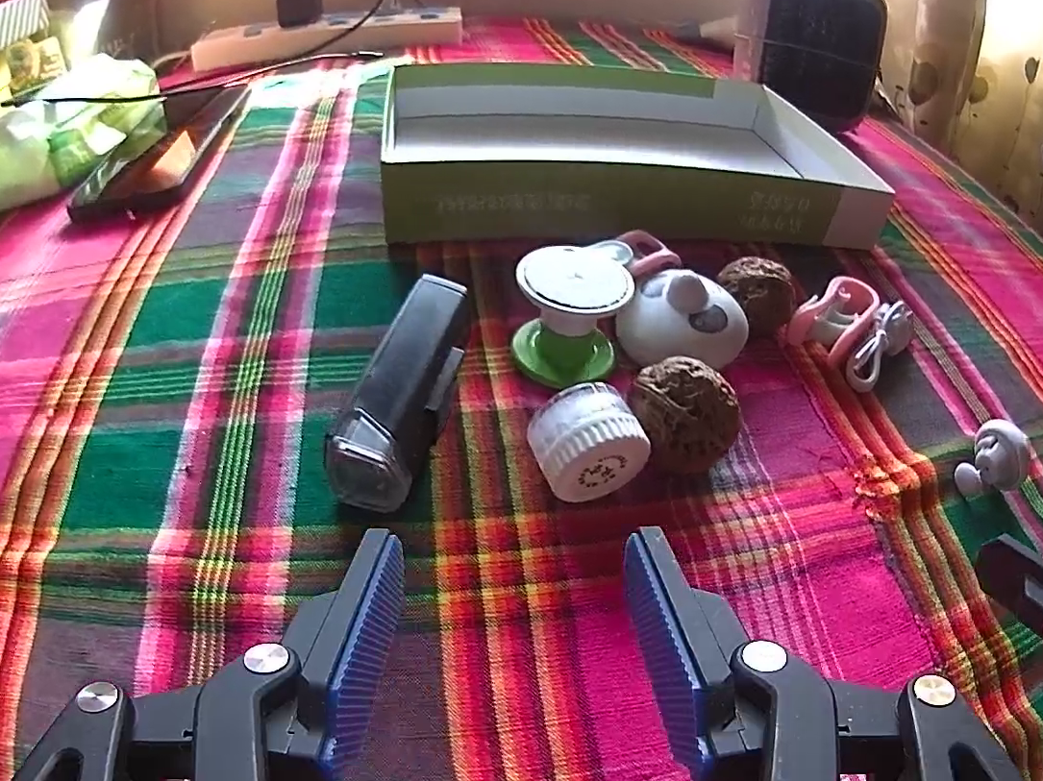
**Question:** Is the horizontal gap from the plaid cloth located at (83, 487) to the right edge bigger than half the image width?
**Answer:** Yes.

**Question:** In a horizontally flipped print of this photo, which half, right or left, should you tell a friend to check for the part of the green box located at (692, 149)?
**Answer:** Left.

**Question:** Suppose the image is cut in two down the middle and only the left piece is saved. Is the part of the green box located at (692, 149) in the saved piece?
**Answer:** No.

